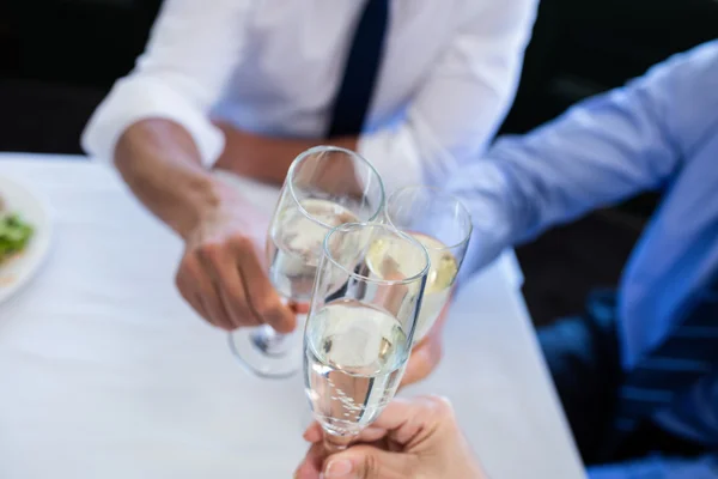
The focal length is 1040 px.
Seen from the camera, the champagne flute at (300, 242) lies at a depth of 73 centimeters.
